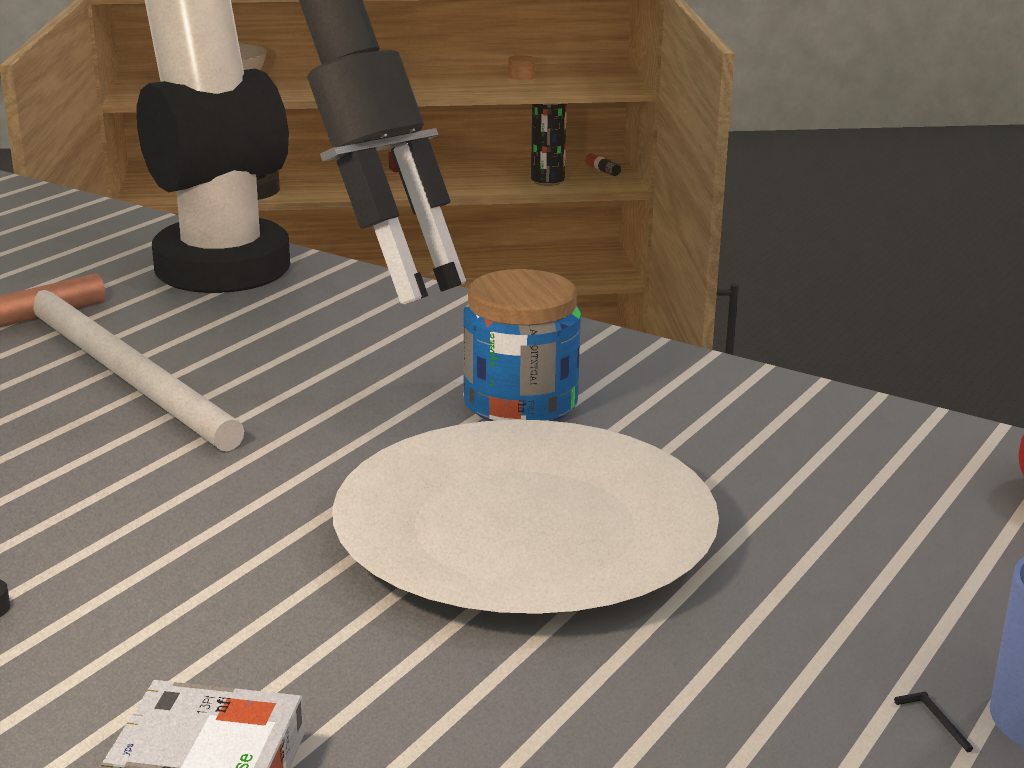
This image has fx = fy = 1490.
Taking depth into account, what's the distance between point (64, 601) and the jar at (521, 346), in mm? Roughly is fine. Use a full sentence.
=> The distance separating point (64, 601) and the jar at (521, 346) is roughly 373 mm.
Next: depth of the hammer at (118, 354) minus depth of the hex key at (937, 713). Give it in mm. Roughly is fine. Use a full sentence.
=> The additional distance from the camera to the hammer at (118, 354), beyond the hex key at (937, 713), is 373 mm.
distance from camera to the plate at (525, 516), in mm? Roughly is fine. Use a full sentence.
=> Looking through the camera, the plate at (525, 516) is about 1000 mm away.
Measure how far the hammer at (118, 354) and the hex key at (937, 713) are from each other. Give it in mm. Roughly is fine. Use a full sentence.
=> Measured in 3D, the distance from the hammer at (118, 354) to the hex key at (937, 713) is 692 mm.
